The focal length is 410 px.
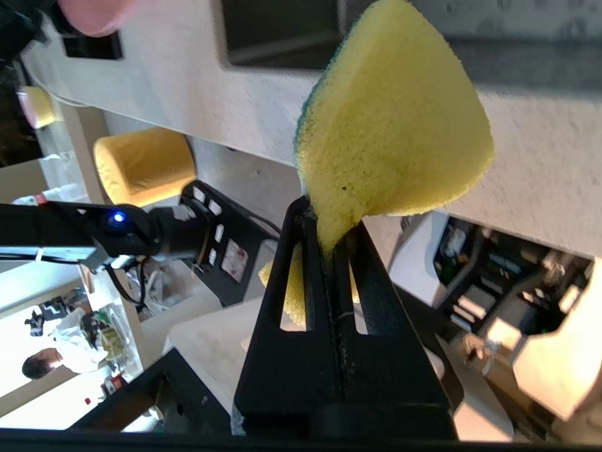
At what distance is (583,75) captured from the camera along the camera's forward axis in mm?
289

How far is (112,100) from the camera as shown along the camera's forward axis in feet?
2.586

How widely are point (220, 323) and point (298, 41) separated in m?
0.393

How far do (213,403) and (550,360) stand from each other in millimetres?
978

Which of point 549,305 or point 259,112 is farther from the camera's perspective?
point 549,305

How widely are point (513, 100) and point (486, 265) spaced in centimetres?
80.8

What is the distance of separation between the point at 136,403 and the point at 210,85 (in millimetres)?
386

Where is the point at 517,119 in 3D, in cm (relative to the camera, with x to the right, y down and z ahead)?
(14.5, -7.1, 27.8)

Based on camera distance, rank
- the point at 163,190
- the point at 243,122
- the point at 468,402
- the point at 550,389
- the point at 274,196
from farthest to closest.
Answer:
the point at 163,190, the point at 274,196, the point at 550,389, the point at 243,122, the point at 468,402

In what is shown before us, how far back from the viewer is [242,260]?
62.0cm

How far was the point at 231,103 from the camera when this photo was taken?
1.661 ft

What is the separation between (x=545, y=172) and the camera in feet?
0.904

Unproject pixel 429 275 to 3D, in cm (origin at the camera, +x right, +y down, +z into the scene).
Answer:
(36.0, 13.9, 115.8)

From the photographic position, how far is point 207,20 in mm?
476

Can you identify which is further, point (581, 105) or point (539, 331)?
point (539, 331)

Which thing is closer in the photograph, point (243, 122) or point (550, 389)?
point (243, 122)

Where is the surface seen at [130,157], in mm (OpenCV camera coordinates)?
(-932, -372, 2157)

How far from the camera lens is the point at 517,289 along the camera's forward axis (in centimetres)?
94.7

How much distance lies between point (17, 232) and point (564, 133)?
1.740 feet

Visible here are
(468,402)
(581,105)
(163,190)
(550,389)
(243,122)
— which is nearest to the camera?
(581,105)

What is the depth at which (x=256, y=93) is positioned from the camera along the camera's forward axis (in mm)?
463

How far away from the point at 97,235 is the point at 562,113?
1.686ft

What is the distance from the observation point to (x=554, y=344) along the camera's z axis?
966mm
